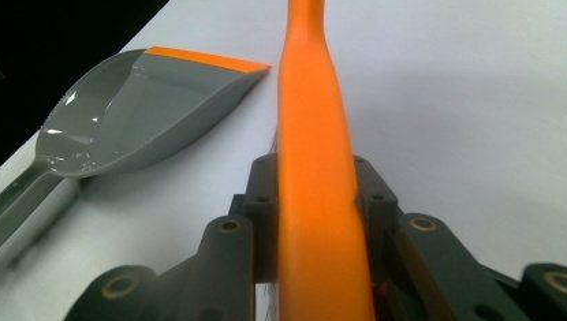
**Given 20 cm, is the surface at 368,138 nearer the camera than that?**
yep

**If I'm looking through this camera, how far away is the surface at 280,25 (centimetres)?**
24.8 cm

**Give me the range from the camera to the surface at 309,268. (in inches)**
2.6 in

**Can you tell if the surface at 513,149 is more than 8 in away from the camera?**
nope

